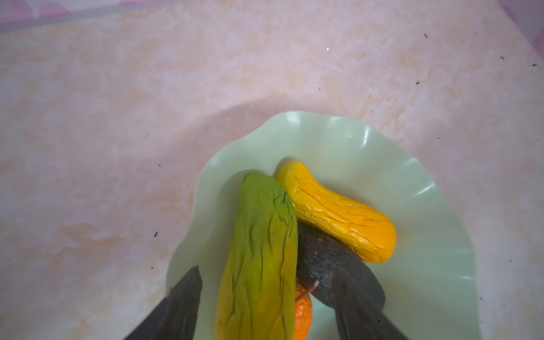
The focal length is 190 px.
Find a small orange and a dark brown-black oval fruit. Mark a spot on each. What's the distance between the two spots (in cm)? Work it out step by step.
Small orange: at (303, 307), depth ≈ 14.4 cm
Dark brown-black oval fruit: at (323, 254), depth ≈ 14.1 cm
Difference across the image ≈ 4.1 cm
Depth difference = 14.4 - 14.1 = 0.3 cm
Distance = √(difference across the image² + depth difference²) = √(4.1² + 0.3²) = 4.1 cm
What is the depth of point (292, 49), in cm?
25.8
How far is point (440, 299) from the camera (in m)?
0.155
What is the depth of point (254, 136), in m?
0.150
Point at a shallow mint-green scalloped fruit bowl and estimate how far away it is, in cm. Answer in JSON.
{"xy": [361, 165], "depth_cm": 18.3}
